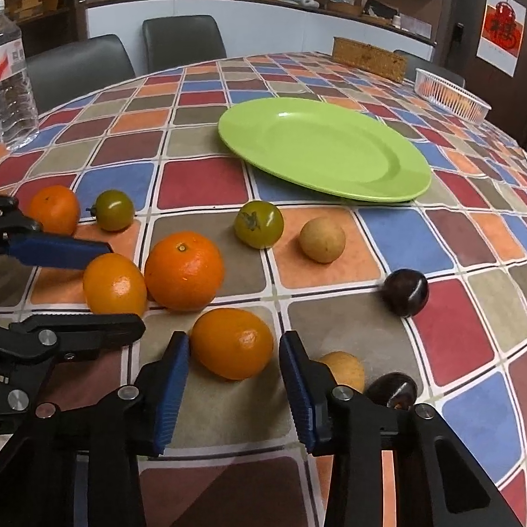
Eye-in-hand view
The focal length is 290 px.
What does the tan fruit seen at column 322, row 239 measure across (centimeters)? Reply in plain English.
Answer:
The physical width of the tan fruit seen at column 322, row 239 comes out to 2.7 centimeters.
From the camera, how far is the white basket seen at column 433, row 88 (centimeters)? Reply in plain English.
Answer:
The camera is separated from the white basket seen at column 433, row 88 by 55.1 centimeters.
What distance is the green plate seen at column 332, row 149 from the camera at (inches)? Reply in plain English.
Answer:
The camera is separated from the green plate seen at column 332, row 149 by 10.3 inches.
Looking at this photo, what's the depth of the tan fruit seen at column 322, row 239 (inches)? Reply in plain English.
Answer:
Measured from the camera, the tan fruit seen at column 322, row 239 is 6.1 inches away.
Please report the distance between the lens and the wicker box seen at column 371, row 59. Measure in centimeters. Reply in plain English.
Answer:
The z-distance from the camera to the wicker box seen at column 371, row 59 is 67.3 centimeters.
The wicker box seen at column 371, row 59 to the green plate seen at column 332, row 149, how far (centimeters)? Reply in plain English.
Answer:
The real-world distance between the wicker box seen at column 371, row 59 and the green plate seen at column 332, row 149 is approximately 75.3 centimeters.
